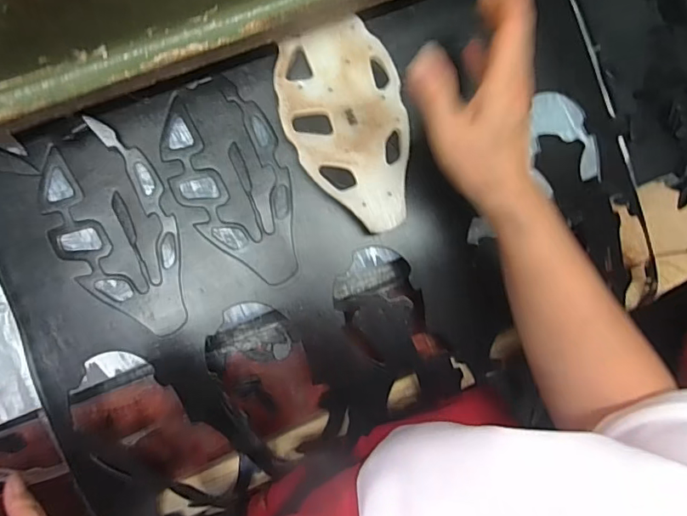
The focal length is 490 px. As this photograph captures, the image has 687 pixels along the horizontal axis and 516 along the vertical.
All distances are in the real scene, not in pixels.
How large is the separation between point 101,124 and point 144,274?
4.83 inches

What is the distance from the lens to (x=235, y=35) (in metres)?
0.351

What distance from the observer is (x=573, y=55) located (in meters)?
0.454

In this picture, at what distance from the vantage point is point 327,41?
1.294 feet

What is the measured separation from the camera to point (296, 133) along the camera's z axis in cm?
38.9

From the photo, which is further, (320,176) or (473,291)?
(473,291)

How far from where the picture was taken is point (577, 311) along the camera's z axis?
13.79 inches

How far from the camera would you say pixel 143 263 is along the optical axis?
39.8cm

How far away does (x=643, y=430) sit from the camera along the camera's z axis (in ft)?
0.975

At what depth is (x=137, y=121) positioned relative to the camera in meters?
0.398

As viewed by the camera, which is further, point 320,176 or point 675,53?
point 675,53

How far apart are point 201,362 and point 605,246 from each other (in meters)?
0.388

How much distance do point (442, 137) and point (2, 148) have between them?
13.47 inches

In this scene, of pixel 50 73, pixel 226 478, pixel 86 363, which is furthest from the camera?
pixel 226 478

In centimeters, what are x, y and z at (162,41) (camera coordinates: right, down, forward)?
(-12.7, -15.2, 34.2)

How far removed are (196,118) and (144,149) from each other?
0.160 feet

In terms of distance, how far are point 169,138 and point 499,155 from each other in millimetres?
261

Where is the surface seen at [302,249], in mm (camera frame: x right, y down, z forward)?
(-35, -7, 414)

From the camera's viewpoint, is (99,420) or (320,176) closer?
(320,176)

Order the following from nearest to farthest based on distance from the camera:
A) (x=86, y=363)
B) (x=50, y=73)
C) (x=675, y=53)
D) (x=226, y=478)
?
(x=50, y=73), (x=86, y=363), (x=226, y=478), (x=675, y=53)

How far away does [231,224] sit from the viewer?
16.03 inches

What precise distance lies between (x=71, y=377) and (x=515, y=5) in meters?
0.422

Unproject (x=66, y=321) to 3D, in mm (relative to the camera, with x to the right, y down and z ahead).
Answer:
(-221, 51, 392)
